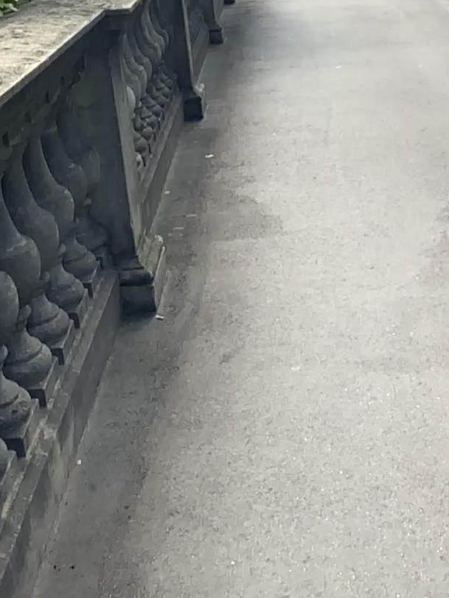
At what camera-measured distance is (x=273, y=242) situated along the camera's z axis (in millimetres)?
4353

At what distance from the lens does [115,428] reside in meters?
3.18

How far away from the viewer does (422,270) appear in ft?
13.1

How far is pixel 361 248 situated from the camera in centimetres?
423

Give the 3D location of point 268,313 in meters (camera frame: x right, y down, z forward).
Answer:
(0.14, 0.05, 3.78)

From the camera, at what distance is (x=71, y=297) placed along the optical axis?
3.46 metres

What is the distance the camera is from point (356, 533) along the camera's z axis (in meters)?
2.61

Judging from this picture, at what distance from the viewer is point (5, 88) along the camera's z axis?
2.11 m

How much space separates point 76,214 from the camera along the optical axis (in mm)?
3621

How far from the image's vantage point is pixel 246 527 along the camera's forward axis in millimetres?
2671
